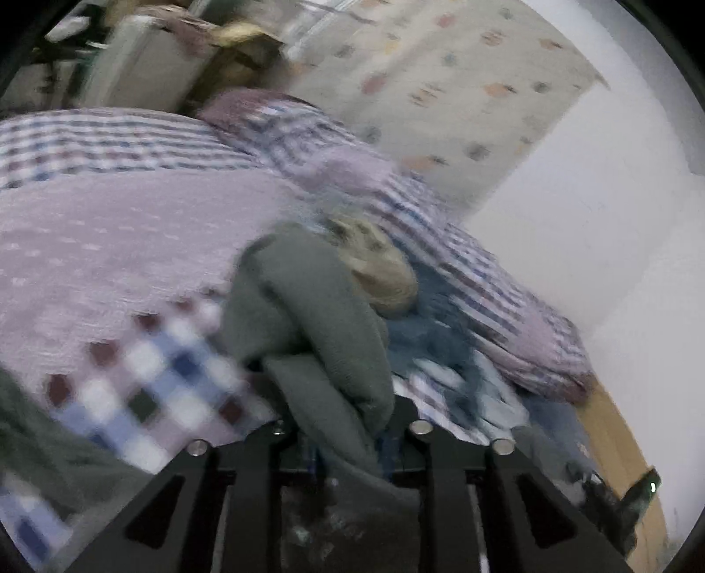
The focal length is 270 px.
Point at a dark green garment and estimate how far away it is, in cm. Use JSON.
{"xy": [299, 323], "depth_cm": 8.3}
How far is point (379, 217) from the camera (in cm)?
72.5
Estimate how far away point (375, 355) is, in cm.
8.5
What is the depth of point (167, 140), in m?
0.361
